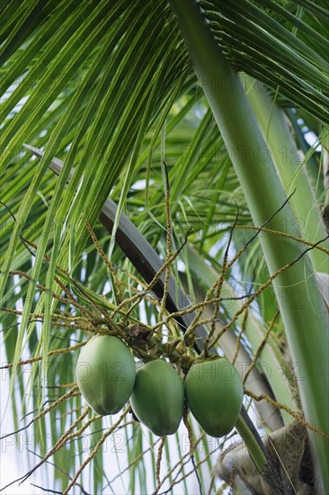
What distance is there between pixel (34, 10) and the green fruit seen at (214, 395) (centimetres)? Approximately 124.3 cm.
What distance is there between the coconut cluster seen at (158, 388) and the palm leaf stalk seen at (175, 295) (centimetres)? Approximately 59.6 cm.
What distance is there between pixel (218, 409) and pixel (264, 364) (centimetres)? Approximately 148.4 cm.
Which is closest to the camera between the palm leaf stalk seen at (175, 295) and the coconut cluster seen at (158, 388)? Pretty sure it's the coconut cluster.
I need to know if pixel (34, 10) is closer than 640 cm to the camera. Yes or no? yes
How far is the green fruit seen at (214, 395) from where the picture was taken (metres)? Looks like 3.266 m.
